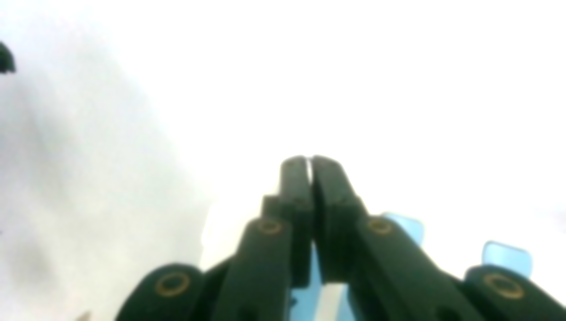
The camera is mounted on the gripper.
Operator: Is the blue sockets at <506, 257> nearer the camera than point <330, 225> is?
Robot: no
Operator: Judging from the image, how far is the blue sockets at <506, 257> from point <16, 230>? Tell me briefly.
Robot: The distance from the blue sockets at <506, 257> to point <16, 230> is 23.1 centimetres.
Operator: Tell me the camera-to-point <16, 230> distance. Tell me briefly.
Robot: The distance from the camera to point <16, 230> is 15.1 centimetres.
